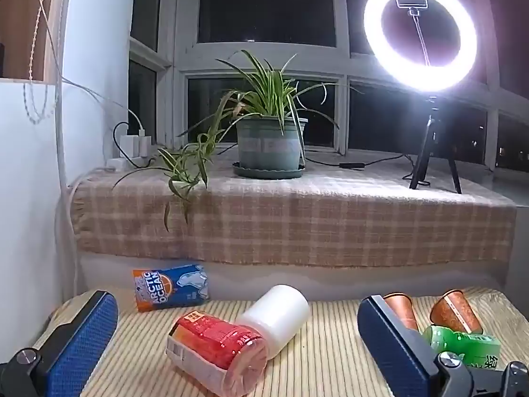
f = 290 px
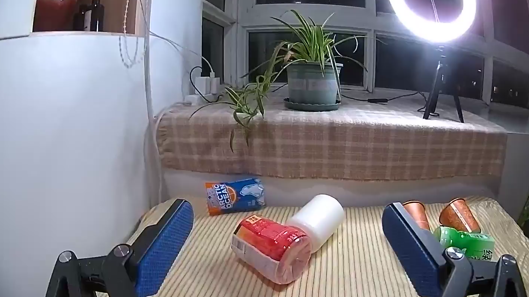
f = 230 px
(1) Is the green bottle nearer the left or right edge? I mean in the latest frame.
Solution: Right.
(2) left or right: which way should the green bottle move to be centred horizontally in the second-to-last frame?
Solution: Left.
